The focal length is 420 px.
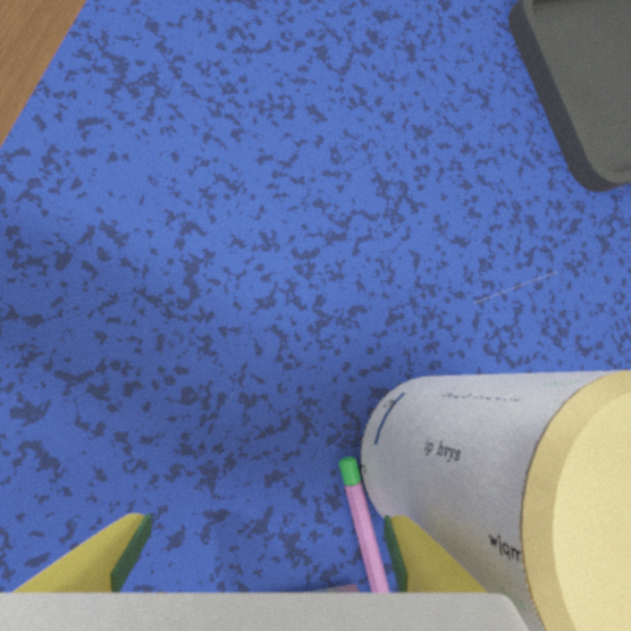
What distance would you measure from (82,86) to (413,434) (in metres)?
0.20

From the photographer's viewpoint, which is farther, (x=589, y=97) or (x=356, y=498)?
(x=589, y=97)

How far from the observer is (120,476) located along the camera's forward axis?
0.17m

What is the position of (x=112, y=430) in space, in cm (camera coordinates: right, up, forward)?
(-8.2, -4.7, 16.9)

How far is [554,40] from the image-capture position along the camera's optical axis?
256 mm

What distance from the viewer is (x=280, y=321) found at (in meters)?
0.19

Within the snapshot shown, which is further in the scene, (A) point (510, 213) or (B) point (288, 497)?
(A) point (510, 213)

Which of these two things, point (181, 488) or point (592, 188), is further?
point (592, 188)

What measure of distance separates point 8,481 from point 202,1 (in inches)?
9.14

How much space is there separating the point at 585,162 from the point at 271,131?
0.18 metres

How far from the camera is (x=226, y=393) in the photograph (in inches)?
7.13

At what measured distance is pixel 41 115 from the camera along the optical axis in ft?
0.59

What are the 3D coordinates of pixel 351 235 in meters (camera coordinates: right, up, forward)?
(0.018, 0.040, 0.207)

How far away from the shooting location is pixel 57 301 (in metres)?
0.17

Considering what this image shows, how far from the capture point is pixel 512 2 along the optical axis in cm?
25.7

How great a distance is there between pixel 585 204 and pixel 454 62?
0.368 feet

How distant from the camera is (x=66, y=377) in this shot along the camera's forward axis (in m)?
0.17

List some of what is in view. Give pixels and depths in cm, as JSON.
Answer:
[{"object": "pencil", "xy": [363, 526], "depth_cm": 17.9}, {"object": "tray", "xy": [589, 78], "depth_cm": 25.8}, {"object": "can", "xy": [519, 487], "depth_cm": 9.3}]
